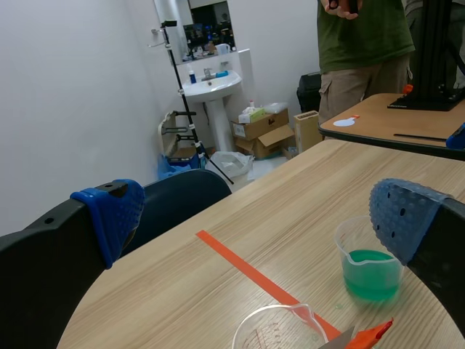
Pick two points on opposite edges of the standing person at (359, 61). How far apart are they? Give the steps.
True size ≈ 35.3 cm
Edge pixels: (319, 62), (408, 60)
Size in pixels = sqrt((408 - 319)^2 + (62 - 60)^2) = 89 px
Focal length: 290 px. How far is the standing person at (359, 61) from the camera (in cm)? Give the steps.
Distance = focal length * true size / size in pixels = 290 * 35.3 / 89 = 115.0 cm
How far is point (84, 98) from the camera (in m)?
1.33
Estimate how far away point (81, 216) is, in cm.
8.3
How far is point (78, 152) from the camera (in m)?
1.20
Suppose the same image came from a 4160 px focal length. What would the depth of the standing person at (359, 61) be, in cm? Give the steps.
Distance = focal length * true size / size in pixels = 4160 * 35.3 / 89 = 1650.0 cm
